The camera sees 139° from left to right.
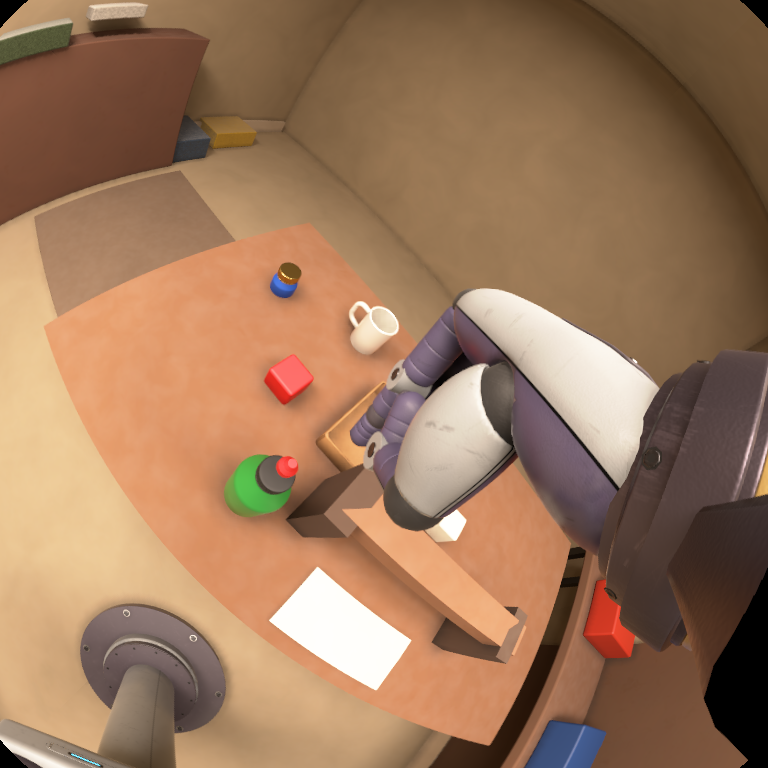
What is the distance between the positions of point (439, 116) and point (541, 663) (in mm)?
3446

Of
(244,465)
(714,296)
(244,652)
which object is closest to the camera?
(244,465)

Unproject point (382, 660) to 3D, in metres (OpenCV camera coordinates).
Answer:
(-0.003, 0.481, 0.401)

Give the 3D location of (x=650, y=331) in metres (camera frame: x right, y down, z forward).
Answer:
(1.945, -0.383, 1.706)

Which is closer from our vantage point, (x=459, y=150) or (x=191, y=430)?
(x=191, y=430)

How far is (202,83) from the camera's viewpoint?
4.359 feet

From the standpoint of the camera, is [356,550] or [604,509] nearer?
[604,509]

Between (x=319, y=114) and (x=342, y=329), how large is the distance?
2.85m

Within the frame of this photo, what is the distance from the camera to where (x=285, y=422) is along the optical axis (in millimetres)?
519

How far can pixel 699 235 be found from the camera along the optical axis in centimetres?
115.9

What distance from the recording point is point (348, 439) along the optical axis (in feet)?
1.86

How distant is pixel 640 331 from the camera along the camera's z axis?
69.17 inches

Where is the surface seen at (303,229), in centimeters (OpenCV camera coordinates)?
(-21.5, -41.3, 75.6)

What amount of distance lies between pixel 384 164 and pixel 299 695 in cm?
336.5

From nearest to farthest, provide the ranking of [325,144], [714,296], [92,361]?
[92,361], [714,296], [325,144]

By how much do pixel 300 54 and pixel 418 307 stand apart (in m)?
2.60

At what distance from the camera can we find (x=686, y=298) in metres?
1.42

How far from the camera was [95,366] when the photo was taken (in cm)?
35.5

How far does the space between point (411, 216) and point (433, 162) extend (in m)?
0.50

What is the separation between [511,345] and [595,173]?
2.34 m

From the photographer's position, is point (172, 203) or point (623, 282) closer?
point (172, 203)

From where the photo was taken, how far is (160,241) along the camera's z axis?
124.3 cm

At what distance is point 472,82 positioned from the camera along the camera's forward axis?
4.759 ft
